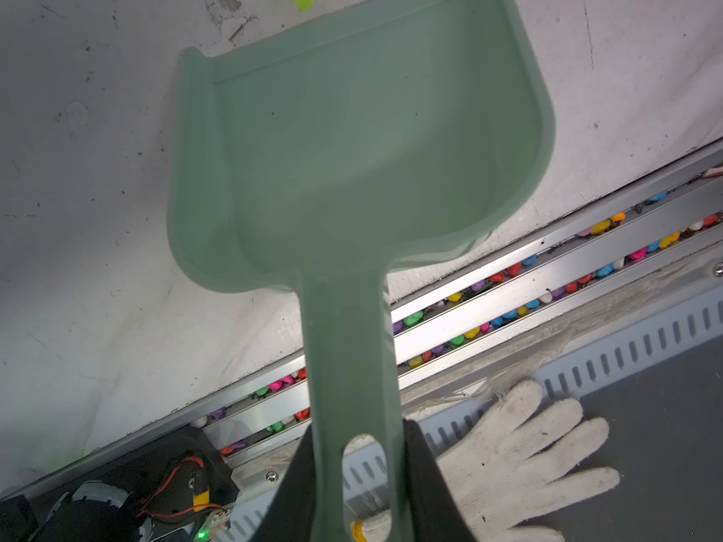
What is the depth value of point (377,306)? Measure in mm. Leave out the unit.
81
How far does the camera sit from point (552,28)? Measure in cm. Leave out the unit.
16.6
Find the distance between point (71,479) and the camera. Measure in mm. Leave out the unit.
229
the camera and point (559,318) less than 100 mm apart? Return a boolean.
false
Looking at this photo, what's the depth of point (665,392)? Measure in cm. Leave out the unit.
23.7
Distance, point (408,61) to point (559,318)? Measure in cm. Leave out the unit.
18.9
